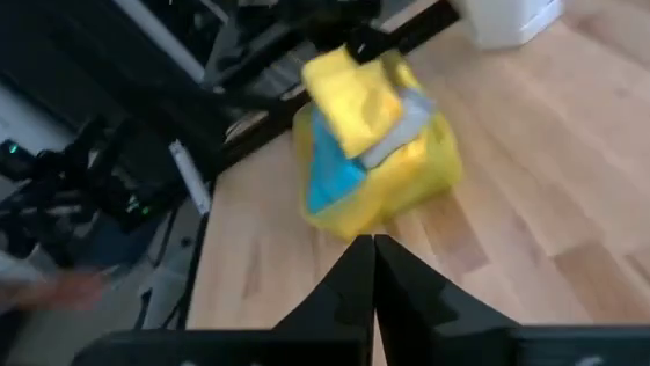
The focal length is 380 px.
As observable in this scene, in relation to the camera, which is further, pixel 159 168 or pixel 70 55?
pixel 159 168

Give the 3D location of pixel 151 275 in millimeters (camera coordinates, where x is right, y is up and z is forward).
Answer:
(-1006, -534, 2202)

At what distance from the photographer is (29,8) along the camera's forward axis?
8.600ft

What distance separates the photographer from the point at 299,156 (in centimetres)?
53.0

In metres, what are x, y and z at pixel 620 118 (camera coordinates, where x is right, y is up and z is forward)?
(0.285, 0.062, 0.350)

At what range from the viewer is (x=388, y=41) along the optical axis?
2.306ft

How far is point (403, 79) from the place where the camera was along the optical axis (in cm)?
47.1

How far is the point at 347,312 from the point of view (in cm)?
6.3

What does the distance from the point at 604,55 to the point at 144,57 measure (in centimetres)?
340.3

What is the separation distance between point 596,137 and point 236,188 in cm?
56.7

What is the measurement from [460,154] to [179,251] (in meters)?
2.065

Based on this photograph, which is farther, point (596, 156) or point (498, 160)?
point (498, 160)

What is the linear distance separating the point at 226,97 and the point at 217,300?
37.0 centimetres

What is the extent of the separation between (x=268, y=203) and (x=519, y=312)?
0.418 metres

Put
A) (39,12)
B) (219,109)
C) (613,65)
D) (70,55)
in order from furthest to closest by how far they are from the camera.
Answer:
1. (39,12)
2. (219,109)
3. (70,55)
4. (613,65)

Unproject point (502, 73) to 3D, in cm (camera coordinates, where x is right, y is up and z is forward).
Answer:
(23.6, 14.6, 49.1)

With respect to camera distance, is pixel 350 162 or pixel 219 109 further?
pixel 219 109

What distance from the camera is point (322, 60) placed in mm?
483

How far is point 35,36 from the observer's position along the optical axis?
2662mm

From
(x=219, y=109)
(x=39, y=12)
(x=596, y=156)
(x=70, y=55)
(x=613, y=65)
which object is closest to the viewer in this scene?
(x=596, y=156)

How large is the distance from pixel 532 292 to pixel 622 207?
0.337 feet

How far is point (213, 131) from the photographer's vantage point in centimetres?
78.3

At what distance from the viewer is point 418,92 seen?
1.341ft
